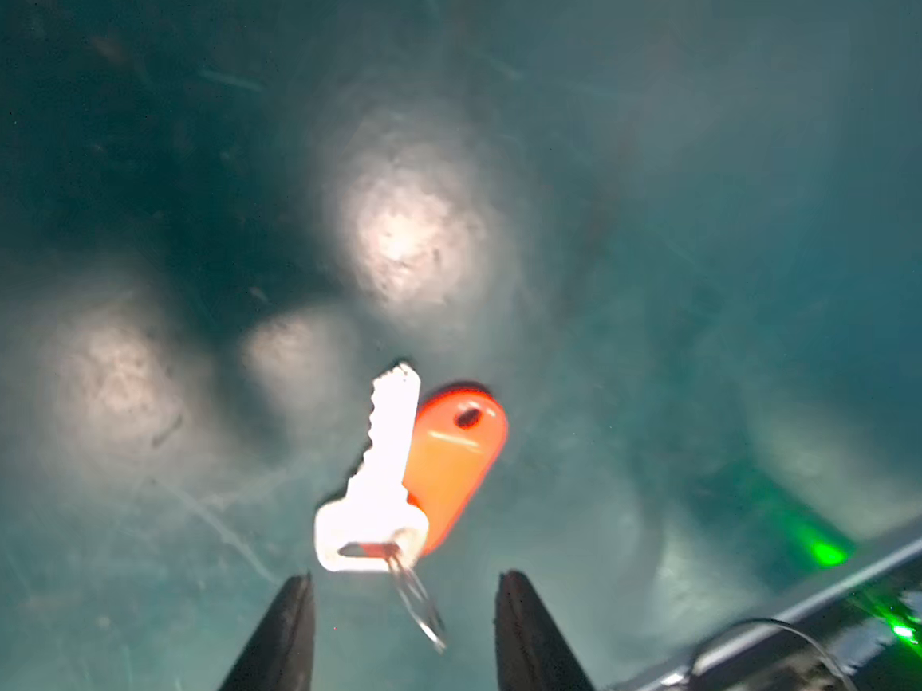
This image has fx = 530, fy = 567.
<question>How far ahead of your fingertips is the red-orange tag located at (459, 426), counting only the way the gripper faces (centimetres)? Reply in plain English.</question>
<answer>The along-axis distance from the fingertips to the red-orange tag located at (459, 426) works out to 3.0 centimetres.</answer>
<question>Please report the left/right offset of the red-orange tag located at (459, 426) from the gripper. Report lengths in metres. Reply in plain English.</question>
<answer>The arm's lateral step to align the jaws with the red-orange tag located at (459, 426) is 0.013 metres right.</answer>
